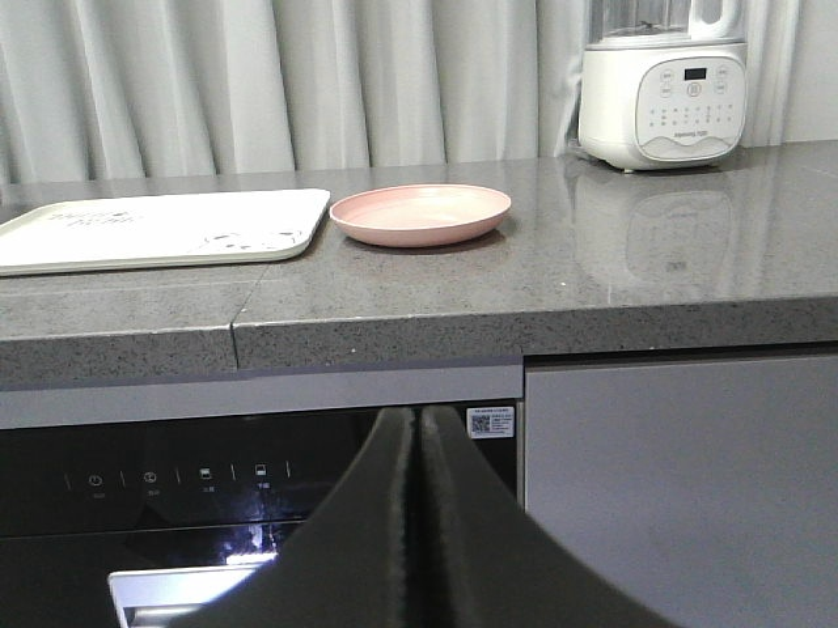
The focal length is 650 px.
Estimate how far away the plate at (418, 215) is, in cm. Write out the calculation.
Actual span ~ 19.0 cm
Edges: (330, 215), (504, 215)
Span in pixels = 504 - 330 = 174 px
Depth = focal length * actual span / span in pixels = 650 * 19.0 / 174 = 71.0 cm
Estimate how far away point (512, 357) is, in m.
0.53
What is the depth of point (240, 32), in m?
1.02
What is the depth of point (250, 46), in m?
1.02
